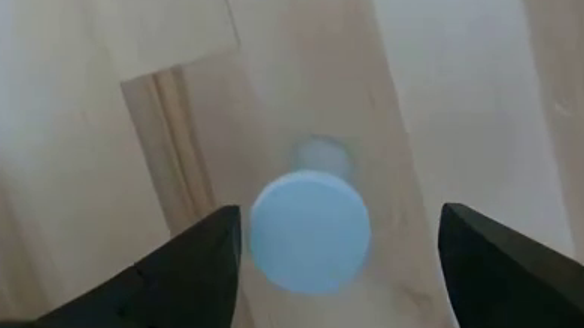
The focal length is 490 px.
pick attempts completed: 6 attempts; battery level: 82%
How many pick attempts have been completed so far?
6 attempts
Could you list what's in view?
A pale round-topped object, two dark gripper fingers, a wooden surface
Is the spot at pixel x=228, y=262 or is the spot at pixel x=131, y=250 the farther one from the camera?
spot at pixel x=131, y=250
For this image, is the camera closer to the small white-capped bottle located at x=310, y=230 or not, when compared with the spot at pixel x=128, y=41? (Y/N)
Y.
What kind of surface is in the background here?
Light wooden boards
Give me the depth of the spot at pixel x=581, y=35. Give it in mm. Leave out the unit.
146
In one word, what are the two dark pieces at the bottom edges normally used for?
Gripping
